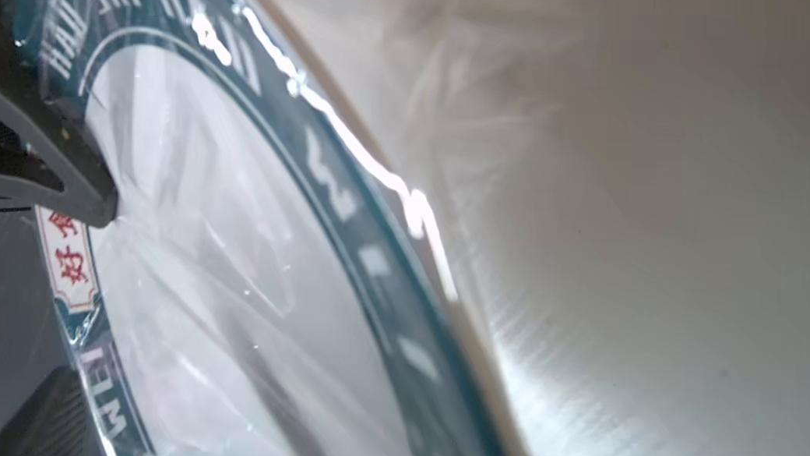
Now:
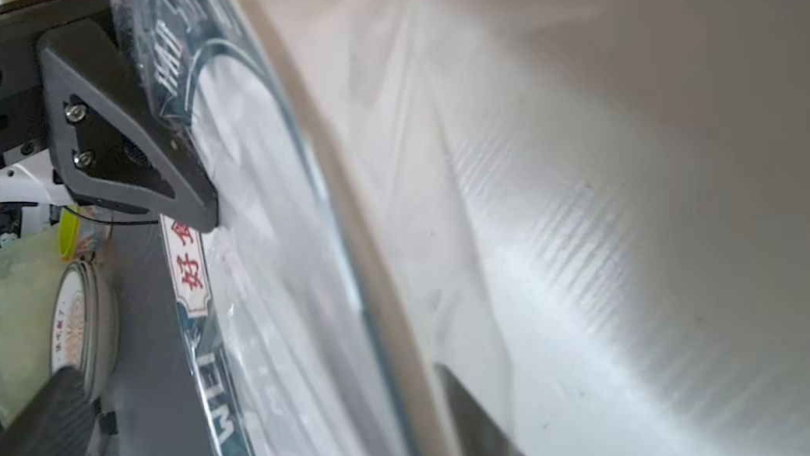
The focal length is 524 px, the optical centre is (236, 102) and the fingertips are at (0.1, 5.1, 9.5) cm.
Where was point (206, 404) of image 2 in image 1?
[91, 400]
